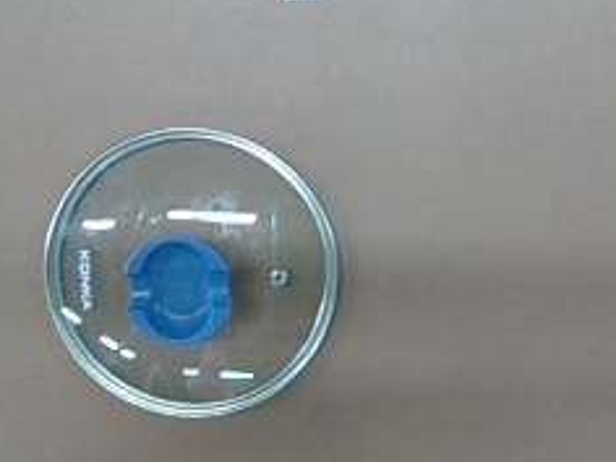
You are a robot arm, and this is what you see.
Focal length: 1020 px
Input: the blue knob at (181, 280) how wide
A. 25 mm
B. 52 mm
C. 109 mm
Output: B
